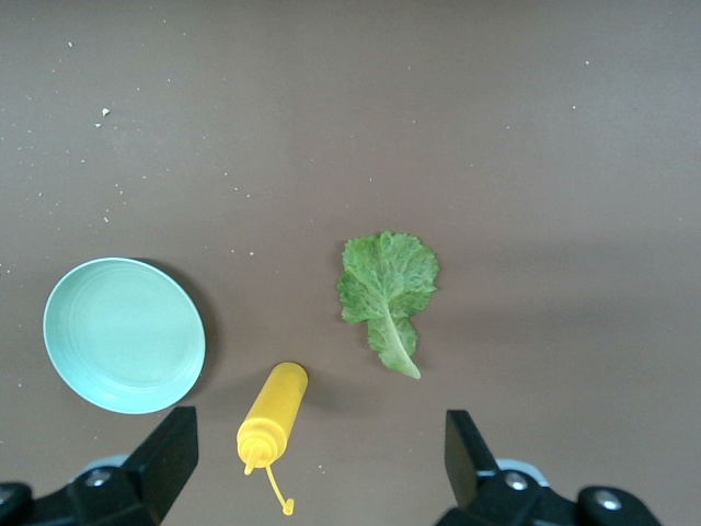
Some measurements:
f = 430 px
Operator: Give me the depth of point (521, 343).
Robot: It's 50.5 centimeters away.
Operator: What is the direct line distance between point (521, 343) and point (333, 66)?
Robot: Straight line: 38.3 centimeters.
Operator: Is point (255, 496) nearer to the camera than point (194, 153), or the other way round?
Robot: Point (194, 153) is nearer.
Operator: Find the depth of point (150, 265).
Robot: 48.5 centimeters, roughly.
Operator: Find the depth of point (228, 215).
Robot: Point (228, 215) sits about 49.3 centimeters away.
Operator: How much distance separates the camera from point (278, 129)?
Robot: It's about 47.0 centimeters away.
